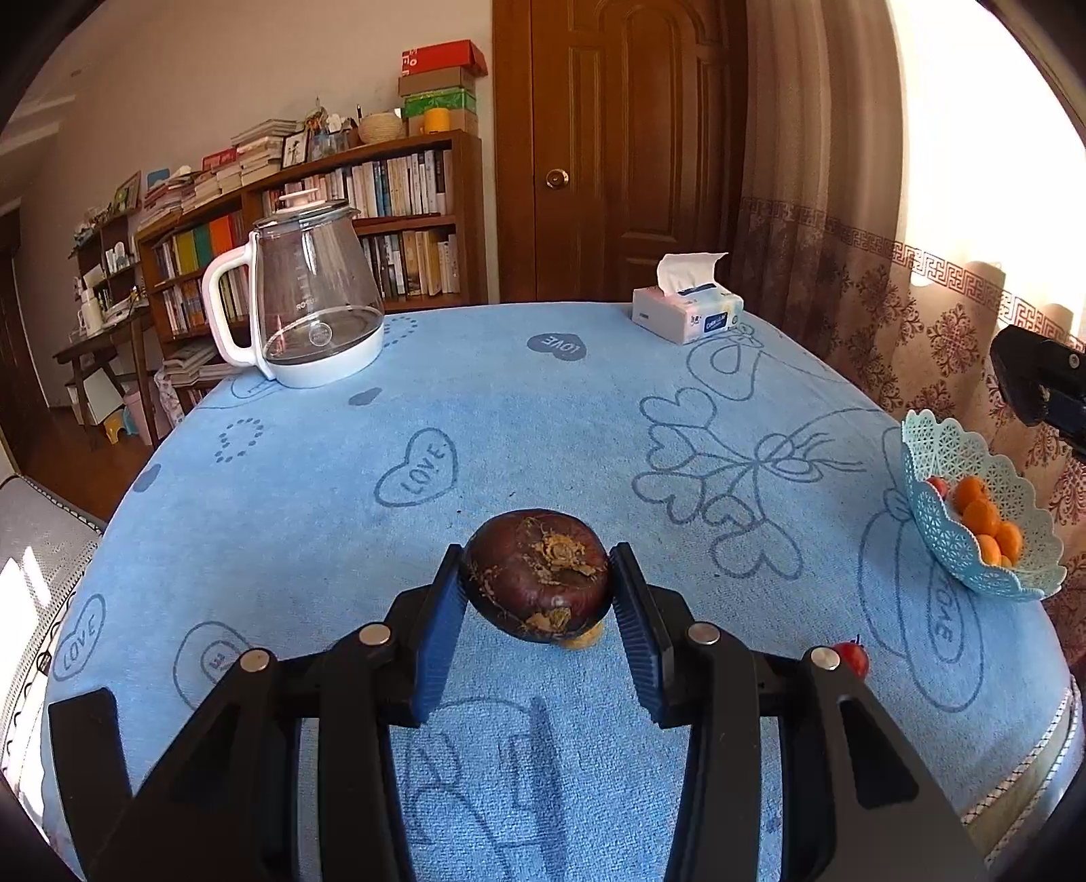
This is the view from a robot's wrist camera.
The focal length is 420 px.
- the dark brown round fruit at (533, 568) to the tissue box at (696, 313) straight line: 43.4 centimeters
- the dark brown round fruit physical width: 3.8 centimeters
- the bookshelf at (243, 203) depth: 98.8 centimeters
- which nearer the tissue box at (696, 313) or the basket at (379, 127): the tissue box
